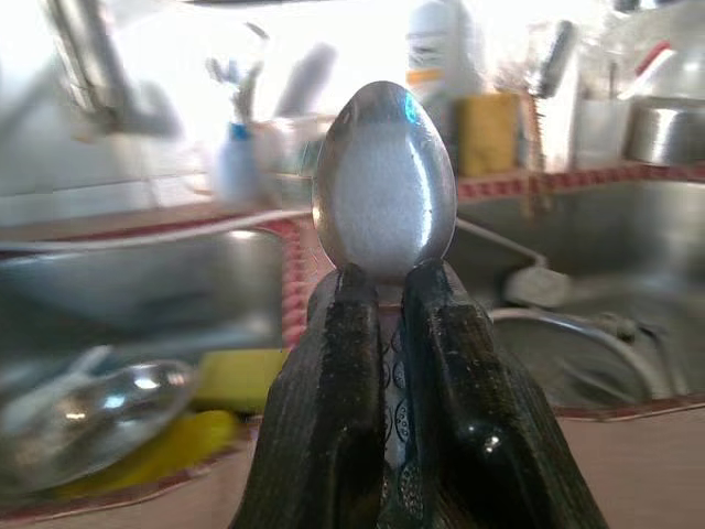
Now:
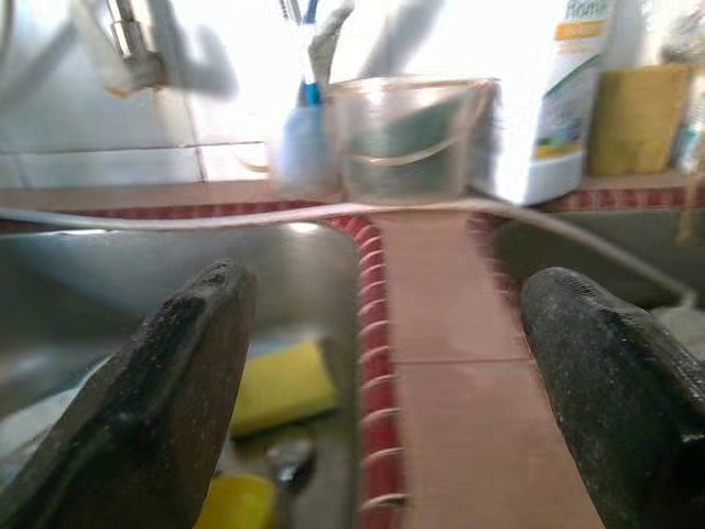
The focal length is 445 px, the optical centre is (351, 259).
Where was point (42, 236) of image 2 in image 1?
[25, 263]
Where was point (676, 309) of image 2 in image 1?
[534, 268]
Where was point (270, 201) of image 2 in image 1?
[214, 216]
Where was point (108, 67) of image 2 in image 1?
[72, 122]
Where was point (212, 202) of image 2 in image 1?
[168, 221]
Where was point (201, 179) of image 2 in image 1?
[155, 205]
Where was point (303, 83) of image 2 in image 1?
[230, 123]
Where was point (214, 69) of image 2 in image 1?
[160, 117]
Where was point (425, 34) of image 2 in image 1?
[324, 80]
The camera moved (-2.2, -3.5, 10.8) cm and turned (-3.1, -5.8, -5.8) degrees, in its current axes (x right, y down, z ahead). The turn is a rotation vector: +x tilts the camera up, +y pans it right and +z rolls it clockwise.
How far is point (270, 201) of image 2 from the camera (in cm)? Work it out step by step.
In image 1: (214, 216)
Lens distortion: small
With the camera's turn undone = (214, 216) rotated by (3.1, 5.8, 5.8) degrees = (267, 182)
Disparity in y = 182 − 201 = -19 px
Pixels from centre = 182 − 259 = -77 px
Depth = (focal length × move down − pixels from centre × move ahead) / disparity = (445 × (-3.5) − (-77) × 10.8) / (-19) = (-1557.5 − (-831.6)) / (-19) = -725.9 / (-19) = 38.2 cm
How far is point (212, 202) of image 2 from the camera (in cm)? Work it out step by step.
In image 1: (168, 221)
Lens distortion: small
With the camera's turn undone = (168, 221) rotated by (3.1, 5.8, 5.8) degrees = (223, 183)
Disparity in y = 183 − 202 = -19 px
Pixels from centre = 183 − 259 = -76 px
Depth = (focal length × move down − pixels from centre × move ahead) / disparity = (445 × (-3.5) − (-76) × 10.8) / (-19) = (-1557.5 − (-820.8)) / (-19) = -736.7 / (-19) = 38.8 cm
